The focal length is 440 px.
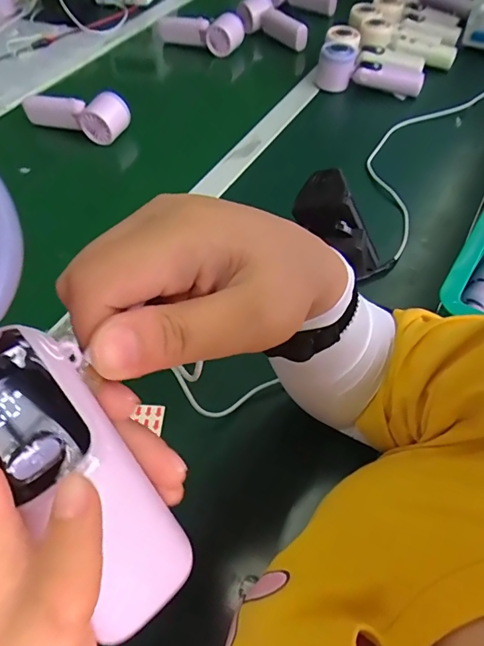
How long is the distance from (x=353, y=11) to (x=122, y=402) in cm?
98.8

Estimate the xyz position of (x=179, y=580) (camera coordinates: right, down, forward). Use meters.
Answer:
(-0.022, 0.091, 0.156)

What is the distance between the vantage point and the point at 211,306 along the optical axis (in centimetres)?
14.2

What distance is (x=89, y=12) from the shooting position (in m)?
0.998

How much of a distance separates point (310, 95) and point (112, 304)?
0.759 metres

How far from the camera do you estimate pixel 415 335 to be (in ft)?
0.992

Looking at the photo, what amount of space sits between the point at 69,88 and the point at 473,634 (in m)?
1.380

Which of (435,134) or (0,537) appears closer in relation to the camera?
(0,537)

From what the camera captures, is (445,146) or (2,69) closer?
(445,146)

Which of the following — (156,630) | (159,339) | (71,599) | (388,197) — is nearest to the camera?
(71,599)

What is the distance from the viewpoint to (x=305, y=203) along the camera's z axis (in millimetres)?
240

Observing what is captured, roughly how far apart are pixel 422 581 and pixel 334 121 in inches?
30.95

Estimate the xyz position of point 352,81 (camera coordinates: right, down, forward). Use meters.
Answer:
(0.181, -0.397, 0.719)

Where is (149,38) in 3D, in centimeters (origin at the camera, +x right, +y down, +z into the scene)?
(-21.7, -66.5, 102.7)

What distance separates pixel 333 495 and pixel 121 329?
8.14 inches

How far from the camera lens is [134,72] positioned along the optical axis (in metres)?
1.132

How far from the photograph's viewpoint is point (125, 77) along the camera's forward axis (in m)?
1.151

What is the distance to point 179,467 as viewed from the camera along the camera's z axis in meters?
0.156

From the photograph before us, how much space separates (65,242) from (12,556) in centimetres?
69.2

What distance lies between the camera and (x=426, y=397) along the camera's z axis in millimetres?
262

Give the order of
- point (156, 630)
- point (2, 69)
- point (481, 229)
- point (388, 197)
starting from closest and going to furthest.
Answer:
point (156, 630)
point (481, 229)
point (388, 197)
point (2, 69)

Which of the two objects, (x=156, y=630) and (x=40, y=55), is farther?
(x=40, y=55)

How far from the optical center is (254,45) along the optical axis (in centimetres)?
93.6
